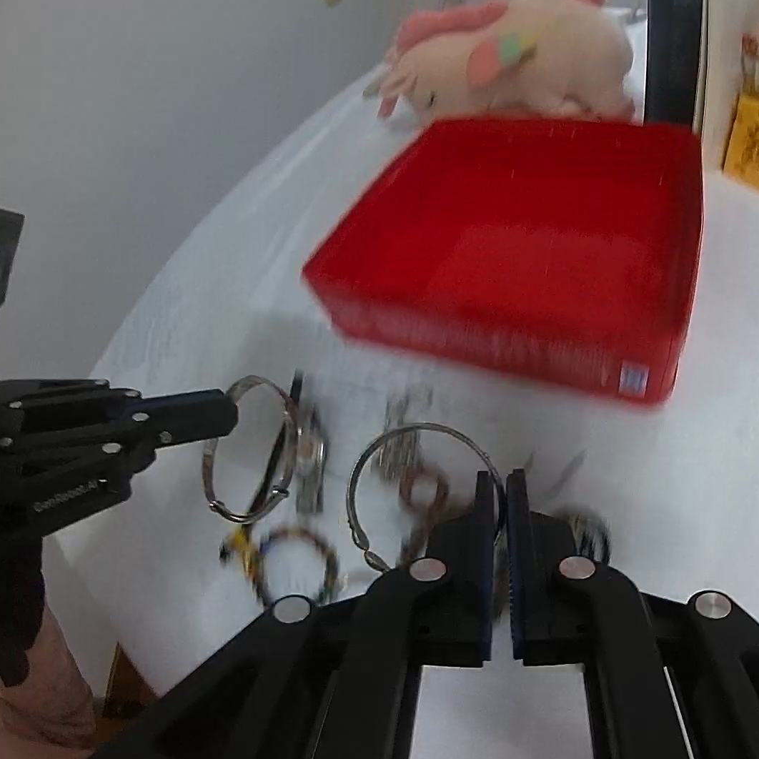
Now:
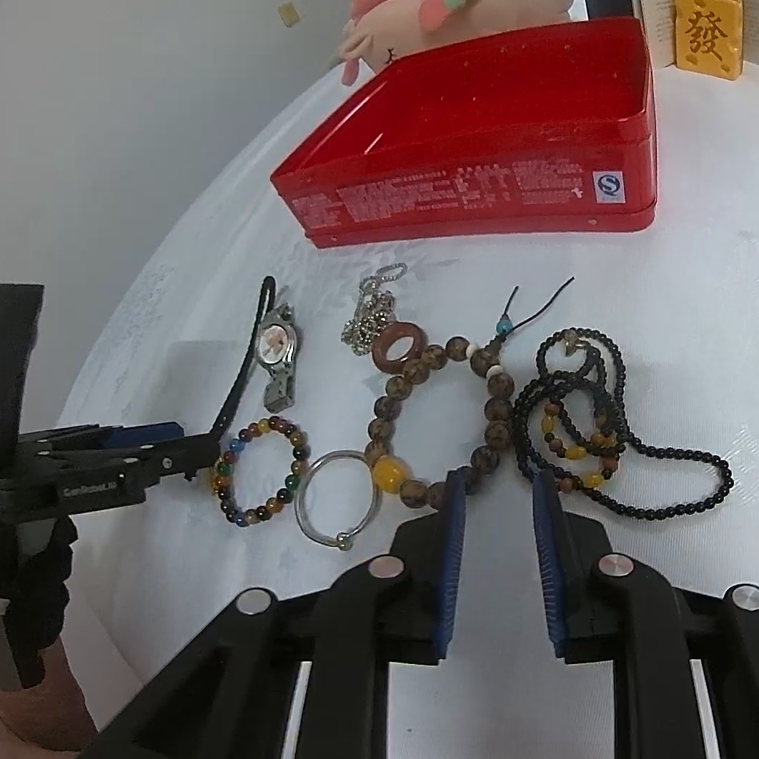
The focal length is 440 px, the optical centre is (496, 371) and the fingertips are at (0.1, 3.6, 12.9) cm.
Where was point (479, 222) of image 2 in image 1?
[507, 368]
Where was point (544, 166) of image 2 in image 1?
[577, 347]
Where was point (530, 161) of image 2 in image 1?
[565, 341]
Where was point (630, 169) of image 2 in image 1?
[656, 366]
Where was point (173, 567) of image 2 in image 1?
[206, 631]
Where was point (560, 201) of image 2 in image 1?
[586, 375]
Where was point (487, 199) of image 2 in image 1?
[518, 357]
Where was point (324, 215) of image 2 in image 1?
[354, 320]
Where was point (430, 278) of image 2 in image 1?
[455, 415]
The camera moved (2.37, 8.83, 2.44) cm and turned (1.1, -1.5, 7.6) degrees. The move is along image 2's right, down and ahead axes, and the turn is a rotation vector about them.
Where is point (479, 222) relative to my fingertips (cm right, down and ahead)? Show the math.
Match in image 1: (507, 368)
Lens distortion: small
Without the rotation = (507, 368) rotated by (-1.1, 1.5, -7.6) degrees = (519, 374)
Disparity in y = 374 - 222 = 152 px
Pixels from centre = 374 - 371 = 3 px
Depth = (focal length * move down - pixels from centre * move ahead) / disparity = (440 * 8.83 - 3 * 2.44) / 152 = (3885.2 - 7.32) / 152 = 3877.88 / 152 = 25.5 cm
Right of the camera ~ -1.0 cm
Down from the camera ~ -9.0 cm
Offset = (right, down, depth) - fingertips = (-1.0, -9.0, 25.5) - (0.1, 3.6, 12.9) = (-1.1, -12.6, 12.6) cm
Would the fingertips close on that exact spot? no
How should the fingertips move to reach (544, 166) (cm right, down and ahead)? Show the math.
Match in image 1: (577, 347)
Lens distortion: too large to triangulate
Depth ~ 20.1 cm
Right of the camera ~ 2.4 cm
Down from the camera ~ -10.2 cm
Offset = (right, down, depth) - fingertips = (2.4, -10.2, 20.1) - (0.1, 3.6, 12.9) = (2.3, -13.8, 7.2) cm
Would the fingertips close on that exact spot? no
